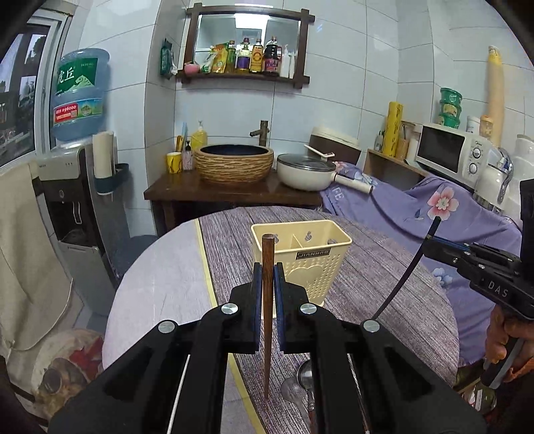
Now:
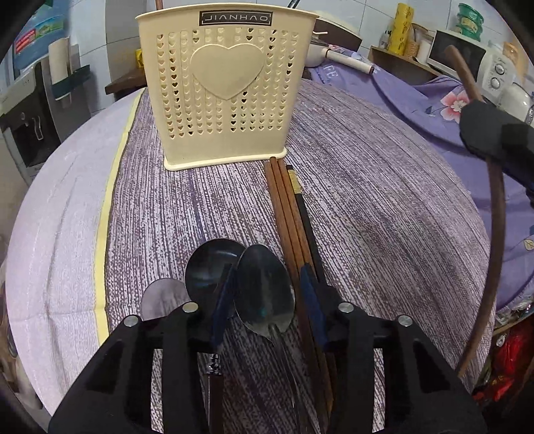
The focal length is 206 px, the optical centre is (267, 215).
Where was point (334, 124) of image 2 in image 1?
[347, 268]
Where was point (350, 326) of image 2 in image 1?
on the gripper
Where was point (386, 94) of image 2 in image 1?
[383, 209]
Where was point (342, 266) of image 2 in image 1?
hidden
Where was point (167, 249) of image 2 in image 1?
[277, 364]
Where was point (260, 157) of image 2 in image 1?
hidden
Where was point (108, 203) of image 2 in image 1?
hidden
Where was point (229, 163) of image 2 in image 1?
hidden
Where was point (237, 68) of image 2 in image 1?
[309, 276]
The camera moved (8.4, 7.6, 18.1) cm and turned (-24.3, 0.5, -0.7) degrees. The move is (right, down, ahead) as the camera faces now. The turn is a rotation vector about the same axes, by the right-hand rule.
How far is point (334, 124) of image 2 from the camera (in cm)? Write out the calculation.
Same point in image 1: (347, 268)
Lens distortion: too large to triangulate
Estimated depth ≈ 29.4 cm
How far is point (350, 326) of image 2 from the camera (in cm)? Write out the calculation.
Same point in image 1: it moves with the camera, so can't triangulate
Estimated depth ≈ 6.3 cm
